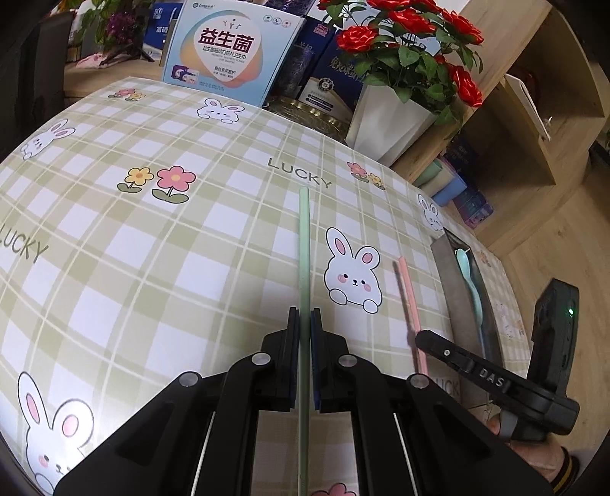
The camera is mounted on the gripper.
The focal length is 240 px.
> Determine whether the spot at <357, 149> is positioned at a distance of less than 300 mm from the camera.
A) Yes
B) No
B
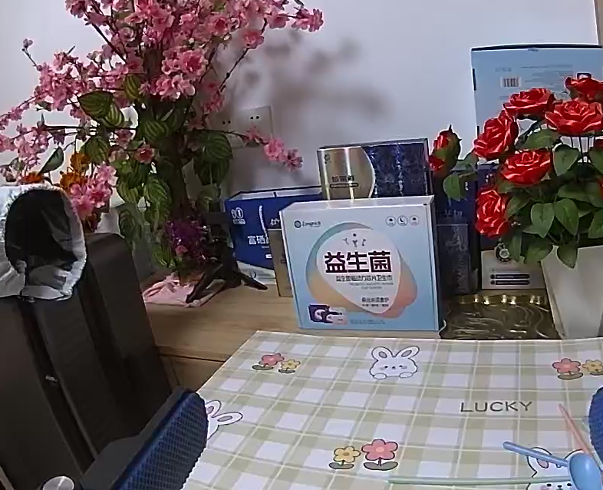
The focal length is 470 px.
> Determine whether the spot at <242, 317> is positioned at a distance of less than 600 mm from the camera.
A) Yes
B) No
B
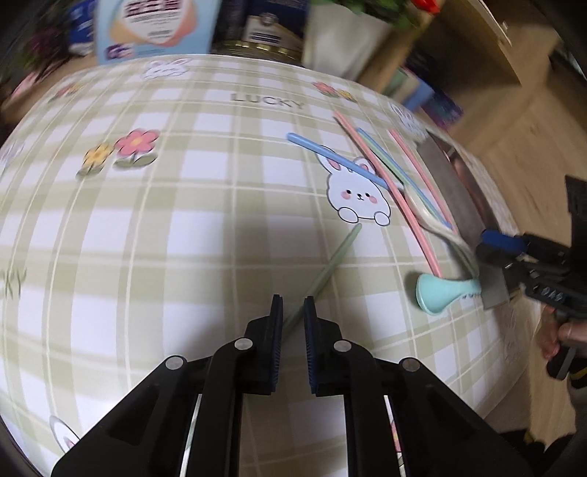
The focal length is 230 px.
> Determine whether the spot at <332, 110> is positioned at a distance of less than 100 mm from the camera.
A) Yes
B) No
B
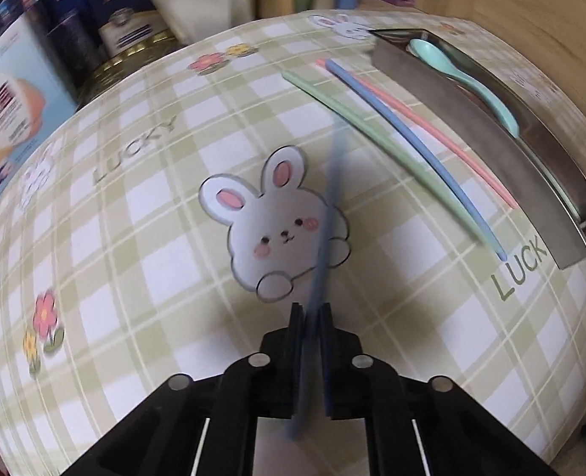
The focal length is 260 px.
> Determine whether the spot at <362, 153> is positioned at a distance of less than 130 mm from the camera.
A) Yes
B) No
B
